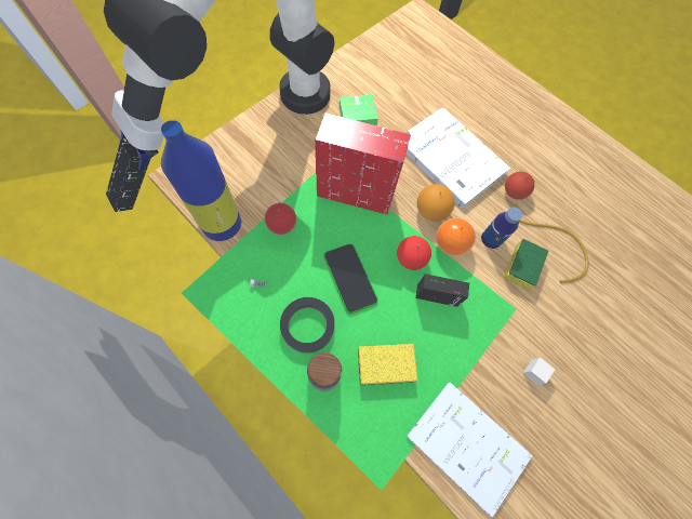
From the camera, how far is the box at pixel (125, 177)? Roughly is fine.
75 centimetres

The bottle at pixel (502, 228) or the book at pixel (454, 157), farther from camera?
the book

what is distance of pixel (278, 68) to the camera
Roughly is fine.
213 centimetres

